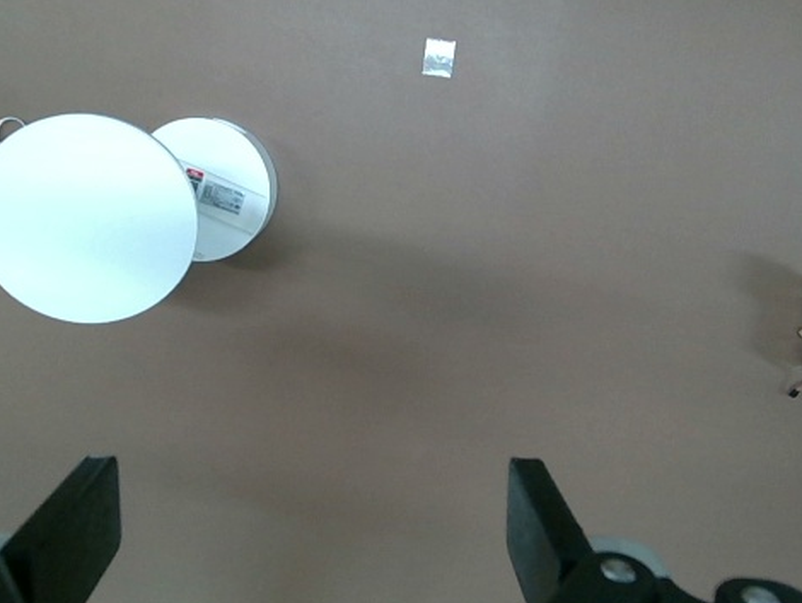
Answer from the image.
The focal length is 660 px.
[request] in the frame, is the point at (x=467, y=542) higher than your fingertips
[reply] No.
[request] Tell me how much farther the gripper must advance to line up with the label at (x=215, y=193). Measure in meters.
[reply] 0.385 meters.
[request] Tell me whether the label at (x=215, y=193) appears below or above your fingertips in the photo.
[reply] Above.
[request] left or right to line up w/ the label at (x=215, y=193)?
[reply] Left.
